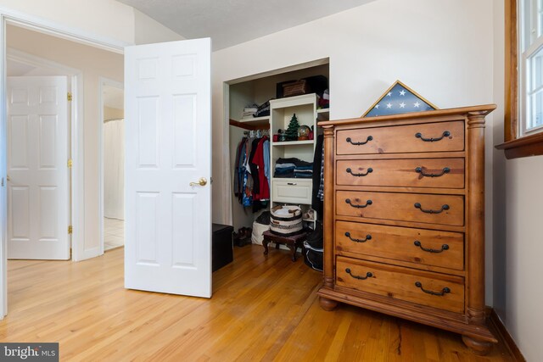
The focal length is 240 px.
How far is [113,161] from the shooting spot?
4.99 meters

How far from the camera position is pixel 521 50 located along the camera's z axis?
1.33m

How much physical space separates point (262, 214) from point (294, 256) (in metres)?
0.96

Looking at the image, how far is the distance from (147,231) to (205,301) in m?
0.74

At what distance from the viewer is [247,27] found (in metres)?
2.49

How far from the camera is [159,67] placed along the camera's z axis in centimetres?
194

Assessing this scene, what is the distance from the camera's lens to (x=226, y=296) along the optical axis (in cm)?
192

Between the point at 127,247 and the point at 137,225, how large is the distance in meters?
0.20

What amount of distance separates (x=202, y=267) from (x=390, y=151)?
1.58m

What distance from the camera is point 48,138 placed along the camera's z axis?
2.68 meters

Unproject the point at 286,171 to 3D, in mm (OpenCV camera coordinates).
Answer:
(190, -119, 3082)

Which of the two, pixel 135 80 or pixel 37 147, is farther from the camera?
pixel 37 147

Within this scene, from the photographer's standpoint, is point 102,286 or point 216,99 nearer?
point 102,286

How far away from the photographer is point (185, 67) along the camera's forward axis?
1.89 meters

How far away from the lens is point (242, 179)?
3.26 meters

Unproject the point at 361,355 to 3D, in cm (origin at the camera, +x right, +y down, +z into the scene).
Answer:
(48, 93, 128)

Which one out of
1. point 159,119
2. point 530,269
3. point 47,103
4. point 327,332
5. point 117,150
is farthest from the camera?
point 117,150

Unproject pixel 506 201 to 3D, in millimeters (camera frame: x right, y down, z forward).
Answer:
(1401, 121, 1434)

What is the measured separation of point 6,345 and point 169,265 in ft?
3.01

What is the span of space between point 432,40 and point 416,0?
0.36m

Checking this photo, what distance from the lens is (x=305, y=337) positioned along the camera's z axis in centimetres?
142

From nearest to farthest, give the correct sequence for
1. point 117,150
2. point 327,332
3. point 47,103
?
point 327,332 → point 47,103 → point 117,150

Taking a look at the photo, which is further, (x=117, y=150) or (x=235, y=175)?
(x=117, y=150)
